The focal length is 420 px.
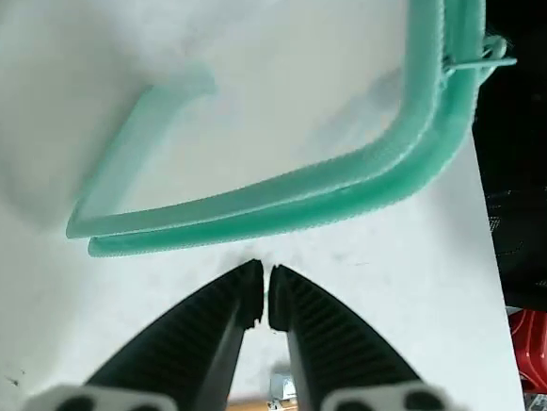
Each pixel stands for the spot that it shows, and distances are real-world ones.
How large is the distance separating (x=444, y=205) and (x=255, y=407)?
295 mm

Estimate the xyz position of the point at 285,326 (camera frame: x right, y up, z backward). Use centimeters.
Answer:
(0.4, -3.5, -12.3)

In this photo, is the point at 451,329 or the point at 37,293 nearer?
the point at 37,293

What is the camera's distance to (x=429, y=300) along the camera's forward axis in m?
0.442

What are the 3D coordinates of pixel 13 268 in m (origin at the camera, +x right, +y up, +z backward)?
(-0.144, -0.035, -0.239)

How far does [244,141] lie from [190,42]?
0.267 feet

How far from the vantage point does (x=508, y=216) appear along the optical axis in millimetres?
573

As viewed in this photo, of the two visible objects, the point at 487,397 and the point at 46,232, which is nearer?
the point at 46,232

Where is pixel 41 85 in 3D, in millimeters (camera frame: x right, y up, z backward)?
(-136, 71, -254)

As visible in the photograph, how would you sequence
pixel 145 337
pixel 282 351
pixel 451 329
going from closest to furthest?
pixel 145 337, pixel 282 351, pixel 451 329

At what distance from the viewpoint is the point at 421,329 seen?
431 mm

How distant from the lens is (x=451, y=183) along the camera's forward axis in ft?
1.564

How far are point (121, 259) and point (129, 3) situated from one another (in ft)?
0.559

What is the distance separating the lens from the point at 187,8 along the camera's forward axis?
312 millimetres

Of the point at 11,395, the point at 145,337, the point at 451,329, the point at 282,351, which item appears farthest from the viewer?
the point at 451,329

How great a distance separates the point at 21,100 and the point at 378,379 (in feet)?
0.824

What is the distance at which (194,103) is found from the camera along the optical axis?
0.983ft

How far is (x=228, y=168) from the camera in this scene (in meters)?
0.299

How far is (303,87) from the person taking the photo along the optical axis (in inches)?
14.08

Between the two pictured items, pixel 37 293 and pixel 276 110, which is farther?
pixel 276 110

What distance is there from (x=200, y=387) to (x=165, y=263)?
21.2 cm

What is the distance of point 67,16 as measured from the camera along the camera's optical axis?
26.5 centimetres

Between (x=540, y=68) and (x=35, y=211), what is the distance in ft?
1.888
